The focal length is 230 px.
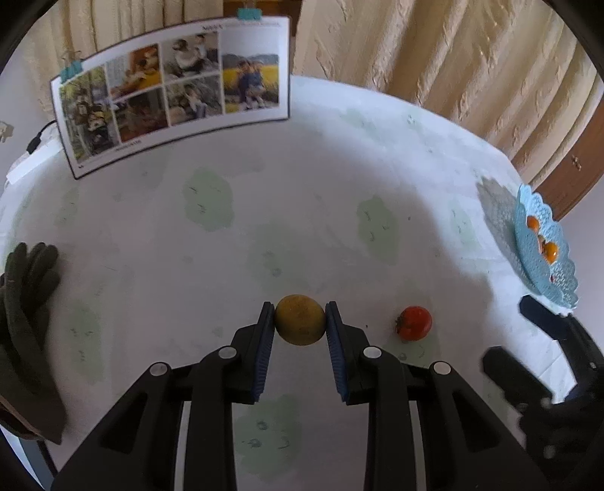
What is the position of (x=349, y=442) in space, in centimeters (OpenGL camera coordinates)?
(3.3, -13.1, -11.4)

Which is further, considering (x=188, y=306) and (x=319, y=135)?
(x=319, y=135)

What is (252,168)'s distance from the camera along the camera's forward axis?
0.694 ft

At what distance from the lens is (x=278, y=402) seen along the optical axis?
0.12 meters

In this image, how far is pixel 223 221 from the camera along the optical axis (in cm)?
17.9

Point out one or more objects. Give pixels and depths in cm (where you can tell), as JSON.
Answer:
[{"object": "red tomato", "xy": [414, 323], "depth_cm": 14.0}, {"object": "small yellow fruit", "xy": [300, 320], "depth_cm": 11.1}, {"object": "photo board", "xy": [174, 91], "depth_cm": 18.0}, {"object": "dark glove", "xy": [23, 302]}]

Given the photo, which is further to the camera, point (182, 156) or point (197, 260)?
point (182, 156)

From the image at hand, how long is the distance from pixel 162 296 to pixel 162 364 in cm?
8.9

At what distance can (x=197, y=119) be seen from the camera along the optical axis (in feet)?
0.71

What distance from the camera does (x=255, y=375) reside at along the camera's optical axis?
0.07 meters

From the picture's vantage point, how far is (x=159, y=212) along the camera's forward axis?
0.571ft

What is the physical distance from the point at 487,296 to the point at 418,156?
0.20 meters

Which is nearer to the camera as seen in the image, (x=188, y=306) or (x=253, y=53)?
(x=188, y=306)

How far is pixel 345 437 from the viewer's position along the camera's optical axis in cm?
11.6

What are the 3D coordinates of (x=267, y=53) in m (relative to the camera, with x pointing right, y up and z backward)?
(-0.037, 0.221, -0.191)

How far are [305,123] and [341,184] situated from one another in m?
0.11

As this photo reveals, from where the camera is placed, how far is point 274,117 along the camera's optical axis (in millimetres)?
253

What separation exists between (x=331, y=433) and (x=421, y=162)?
313 mm
